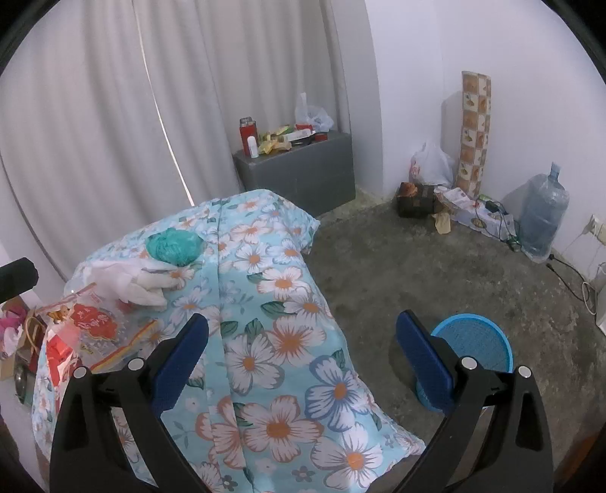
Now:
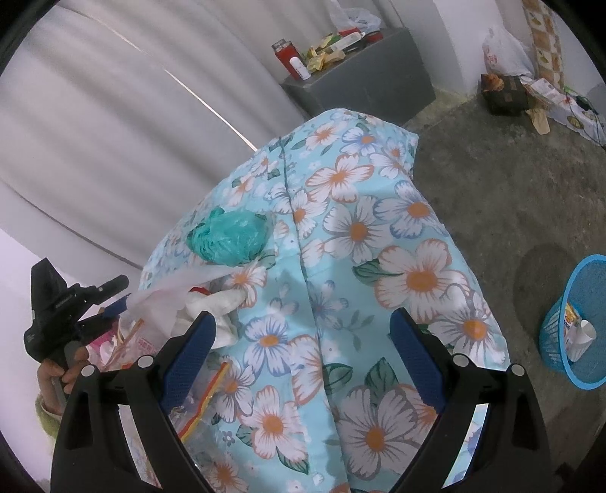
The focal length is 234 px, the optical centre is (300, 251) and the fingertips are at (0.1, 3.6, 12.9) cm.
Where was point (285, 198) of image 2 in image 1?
[215, 235]
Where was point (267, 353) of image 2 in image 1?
[187, 313]
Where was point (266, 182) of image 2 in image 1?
[205, 224]
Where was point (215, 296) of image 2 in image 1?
[158, 276]
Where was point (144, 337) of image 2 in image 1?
[96, 293]
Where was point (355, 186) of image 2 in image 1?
[259, 236]
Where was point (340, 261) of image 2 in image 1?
[241, 272]
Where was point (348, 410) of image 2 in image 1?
[233, 346]
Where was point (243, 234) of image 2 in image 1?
[187, 245]
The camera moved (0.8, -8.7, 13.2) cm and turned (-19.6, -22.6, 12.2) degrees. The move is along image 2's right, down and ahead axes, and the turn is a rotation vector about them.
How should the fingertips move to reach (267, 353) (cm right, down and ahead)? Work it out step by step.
Match in image 1: (187, 313)
Lens distortion: significant, but it mostly cancels in the depth
With the camera's turn undone = (187, 313) rotated by (19.6, 22.6, -12.2) degrees = (295, 240)
Parallax in y = 240 − 353 = -113 px
Pixels from centre = 240 − 251 = -11 px
Depth = (focal length × move down − pixels from centre × move ahead) / parallax = (234 × (-8.7) − (-11) × 13.2) / (-113) = (-2035.8 − (-145.2)) / (-113) = -1890.6 / (-113) = 16.7 cm
Right of the camera ≈ -2.5 cm
Down from the camera ≈ 7.9 cm
From the fingertips = (right, down, depth) − fingertips = (-2.5, 7.9, 16.7) − (0.1, 3.6, 12.9) = (-2.6, 4.3, 3.8) cm
Is that point where the fingertips would close? no
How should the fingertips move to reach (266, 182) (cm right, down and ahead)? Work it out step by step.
Match in image 1: (205, 224)
Lens distortion: too large to triangulate
Depth by eye ≈ 29.6 cm
Right of the camera ≈ -4.5 cm
Down from the camera ≈ -9.0 cm
From the fingertips = (right, down, depth) − fingertips = (-4.5, -9.0, 29.6) − (0.1, 3.6, 12.9) = (-4.6, -12.6, 16.7) cm
Is that point where the fingertips would close? no
